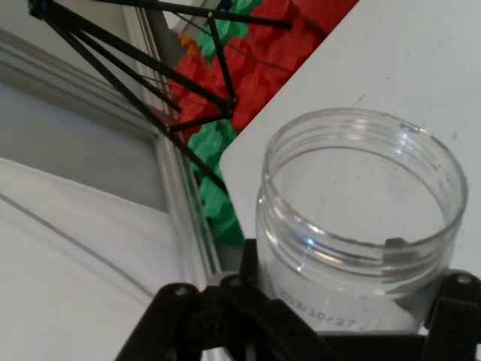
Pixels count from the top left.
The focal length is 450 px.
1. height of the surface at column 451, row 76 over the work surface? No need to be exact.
0 cm.
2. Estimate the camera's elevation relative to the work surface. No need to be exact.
53 cm.
